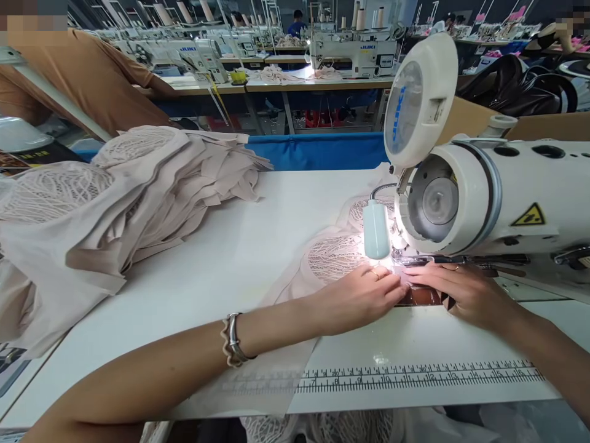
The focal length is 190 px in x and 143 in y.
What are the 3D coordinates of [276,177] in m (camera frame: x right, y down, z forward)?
(-0.041, -0.144, 0.492)

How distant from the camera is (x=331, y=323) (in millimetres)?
205

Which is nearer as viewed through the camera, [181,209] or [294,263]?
[294,263]

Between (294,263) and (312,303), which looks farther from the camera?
(294,263)

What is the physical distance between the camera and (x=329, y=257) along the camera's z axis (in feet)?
0.999

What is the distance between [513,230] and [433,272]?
0.540 ft

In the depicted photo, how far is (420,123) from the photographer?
12.1cm

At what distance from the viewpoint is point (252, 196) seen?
1.464ft

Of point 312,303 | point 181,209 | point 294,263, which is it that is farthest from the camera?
point 181,209

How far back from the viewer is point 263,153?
730mm

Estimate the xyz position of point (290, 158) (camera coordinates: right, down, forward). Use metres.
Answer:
(-0.012, -0.310, 0.736)

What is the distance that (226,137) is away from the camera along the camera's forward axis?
0.449 meters

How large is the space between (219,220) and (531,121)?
1.984ft

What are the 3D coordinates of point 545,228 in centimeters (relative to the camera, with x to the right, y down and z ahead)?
(15.2, 0.6, 9.3)

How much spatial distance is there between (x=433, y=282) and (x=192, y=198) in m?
0.423

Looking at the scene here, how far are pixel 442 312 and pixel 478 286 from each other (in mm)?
87

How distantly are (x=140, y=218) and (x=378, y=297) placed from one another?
34.1 centimetres

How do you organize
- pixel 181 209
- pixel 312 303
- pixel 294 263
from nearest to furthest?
pixel 312 303 → pixel 294 263 → pixel 181 209

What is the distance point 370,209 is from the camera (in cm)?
21.7

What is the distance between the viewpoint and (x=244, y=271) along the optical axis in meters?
0.331

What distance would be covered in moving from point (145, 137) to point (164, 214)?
16.2 centimetres

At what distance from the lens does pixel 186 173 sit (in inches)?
14.42
